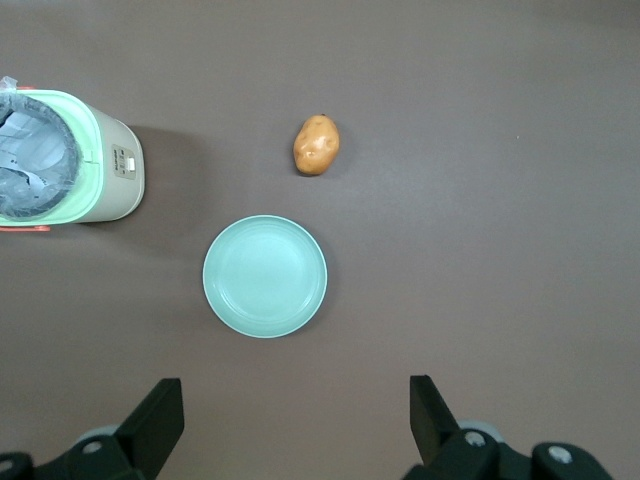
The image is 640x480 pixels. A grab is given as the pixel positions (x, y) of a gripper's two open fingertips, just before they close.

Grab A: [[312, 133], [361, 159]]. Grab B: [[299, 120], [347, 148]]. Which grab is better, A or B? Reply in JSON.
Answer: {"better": "B", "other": "finger_hits_object"}

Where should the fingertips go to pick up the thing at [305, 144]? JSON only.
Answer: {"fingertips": [[291, 134], [341, 159]]}

